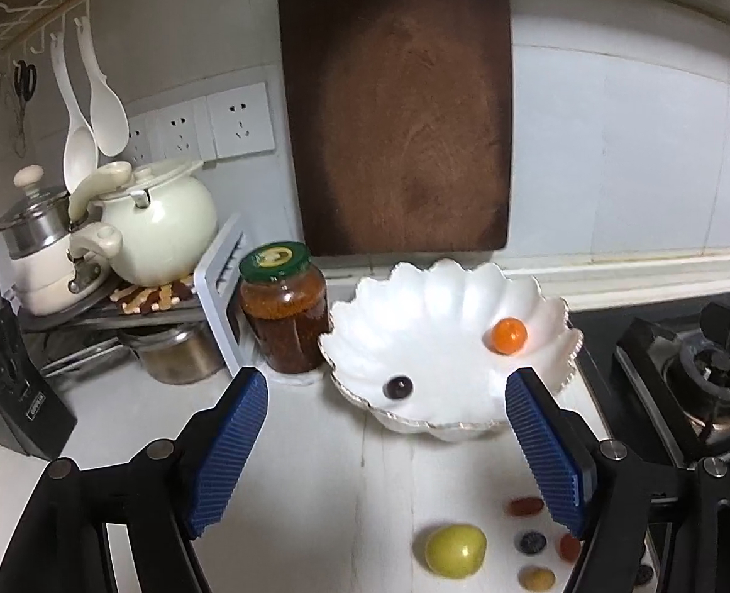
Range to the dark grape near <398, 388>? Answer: 39.7 cm
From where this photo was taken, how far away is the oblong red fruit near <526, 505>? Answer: 28.0 cm
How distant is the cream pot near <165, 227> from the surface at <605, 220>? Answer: 58.6 cm
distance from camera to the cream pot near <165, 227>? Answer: 38.3 cm
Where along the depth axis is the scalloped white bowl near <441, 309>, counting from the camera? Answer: 51.9 cm
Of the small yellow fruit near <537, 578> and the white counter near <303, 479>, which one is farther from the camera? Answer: The white counter
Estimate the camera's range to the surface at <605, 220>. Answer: 48.2 cm
